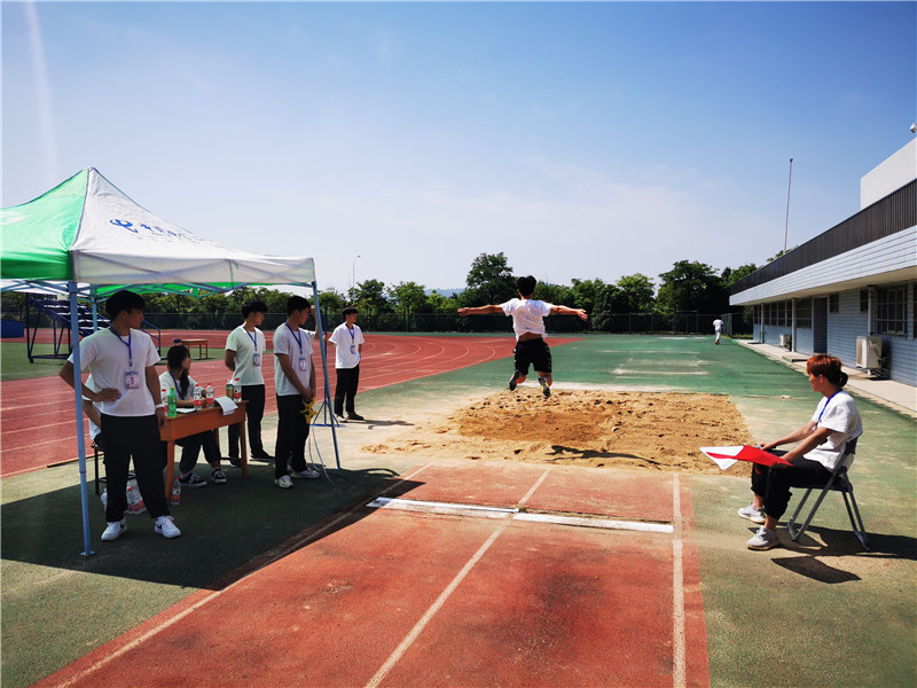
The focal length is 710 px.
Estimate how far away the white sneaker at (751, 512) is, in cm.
546.8
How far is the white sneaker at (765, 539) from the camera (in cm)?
483.8
